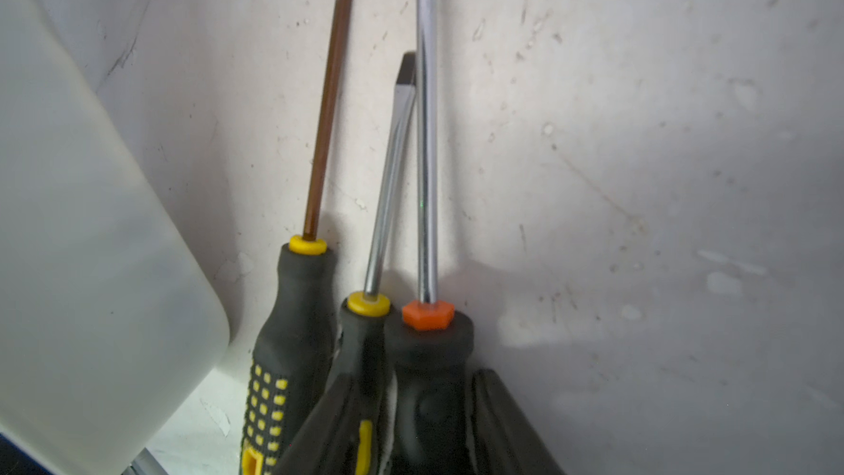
| gap fingertips the orange collar seen at x=428, y=317 | 26 millimeters. |
